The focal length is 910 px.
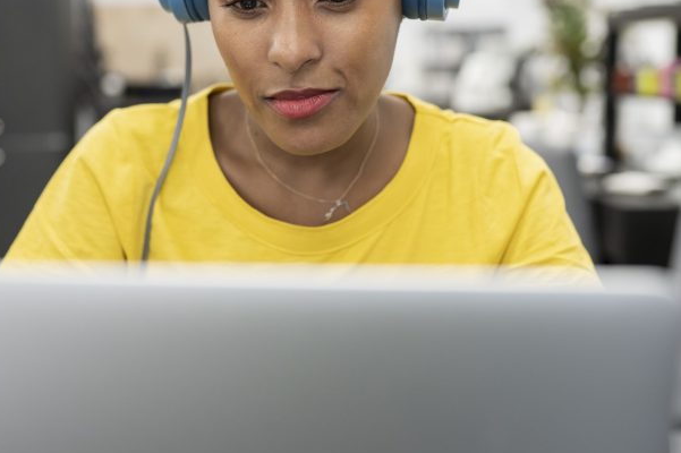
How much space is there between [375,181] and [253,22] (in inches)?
9.7

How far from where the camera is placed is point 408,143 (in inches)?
42.2

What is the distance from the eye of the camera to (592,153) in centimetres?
390

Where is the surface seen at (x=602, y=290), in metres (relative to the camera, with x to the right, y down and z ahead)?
(0.12, 0.03, 0.43)

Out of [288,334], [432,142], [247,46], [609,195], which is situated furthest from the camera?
[609,195]

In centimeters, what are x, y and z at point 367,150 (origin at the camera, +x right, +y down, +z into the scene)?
(3, -9, 108)

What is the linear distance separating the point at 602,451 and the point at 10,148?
10.1ft

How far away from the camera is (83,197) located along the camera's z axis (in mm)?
999

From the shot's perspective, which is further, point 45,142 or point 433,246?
point 45,142

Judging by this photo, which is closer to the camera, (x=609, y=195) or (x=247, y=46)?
(x=247, y=46)

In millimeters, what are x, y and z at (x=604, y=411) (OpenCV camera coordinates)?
(124, 87, 441)

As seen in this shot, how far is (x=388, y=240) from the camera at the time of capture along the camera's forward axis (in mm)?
1003

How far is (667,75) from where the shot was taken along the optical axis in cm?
314

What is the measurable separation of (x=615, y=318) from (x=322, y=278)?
0.14 metres

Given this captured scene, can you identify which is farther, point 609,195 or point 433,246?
point 609,195

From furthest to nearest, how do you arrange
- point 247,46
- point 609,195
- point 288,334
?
point 609,195 → point 247,46 → point 288,334

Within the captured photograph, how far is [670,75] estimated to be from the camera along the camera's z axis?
312 cm

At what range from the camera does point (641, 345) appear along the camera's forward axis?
43 centimetres

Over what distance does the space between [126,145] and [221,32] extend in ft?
0.67

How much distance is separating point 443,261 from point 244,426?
0.60 meters

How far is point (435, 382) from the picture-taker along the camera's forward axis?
0.44 m

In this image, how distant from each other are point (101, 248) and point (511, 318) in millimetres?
661

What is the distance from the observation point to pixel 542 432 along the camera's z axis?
1.45ft
